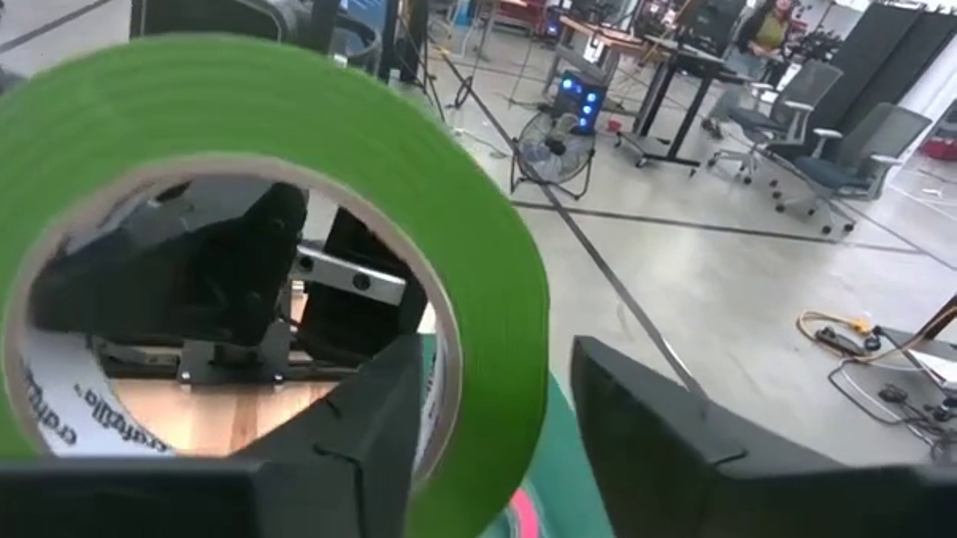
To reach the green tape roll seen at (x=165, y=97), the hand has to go left.
